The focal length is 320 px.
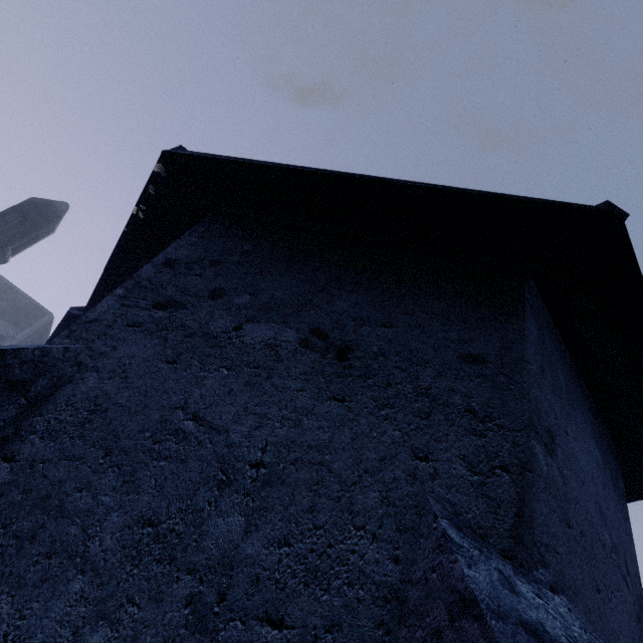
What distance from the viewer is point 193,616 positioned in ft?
4.54

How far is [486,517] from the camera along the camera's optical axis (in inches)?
62.1

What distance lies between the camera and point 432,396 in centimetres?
203

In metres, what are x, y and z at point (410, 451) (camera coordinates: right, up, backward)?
(0.50, -0.73, -1.81)

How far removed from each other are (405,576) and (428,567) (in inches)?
5.4

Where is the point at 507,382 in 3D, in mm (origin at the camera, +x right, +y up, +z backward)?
(1204, -393, -2076)

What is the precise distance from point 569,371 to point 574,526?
1.51 metres

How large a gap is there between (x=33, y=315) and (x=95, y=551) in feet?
94.2

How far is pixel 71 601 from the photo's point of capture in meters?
1.44

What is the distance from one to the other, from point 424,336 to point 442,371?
1.03 feet

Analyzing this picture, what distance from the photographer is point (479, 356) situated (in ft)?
7.30

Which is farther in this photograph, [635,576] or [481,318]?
[635,576]

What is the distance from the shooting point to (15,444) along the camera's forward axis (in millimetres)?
1944

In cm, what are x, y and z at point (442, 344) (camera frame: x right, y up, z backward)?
(87, -16, -231)

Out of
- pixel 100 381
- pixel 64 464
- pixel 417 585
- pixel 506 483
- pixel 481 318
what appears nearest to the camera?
pixel 417 585

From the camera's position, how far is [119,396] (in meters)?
2.14

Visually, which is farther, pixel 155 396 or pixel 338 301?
pixel 338 301

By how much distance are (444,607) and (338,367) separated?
1.31 metres

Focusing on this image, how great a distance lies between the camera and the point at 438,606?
1.23 metres

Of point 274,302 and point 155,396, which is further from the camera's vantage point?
point 274,302

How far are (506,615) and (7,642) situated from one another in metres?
2.01

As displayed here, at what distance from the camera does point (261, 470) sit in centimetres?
178

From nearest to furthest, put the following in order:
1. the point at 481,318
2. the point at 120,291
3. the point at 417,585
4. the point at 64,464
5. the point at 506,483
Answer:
the point at 417,585, the point at 506,483, the point at 64,464, the point at 481,318, the point at 120,291
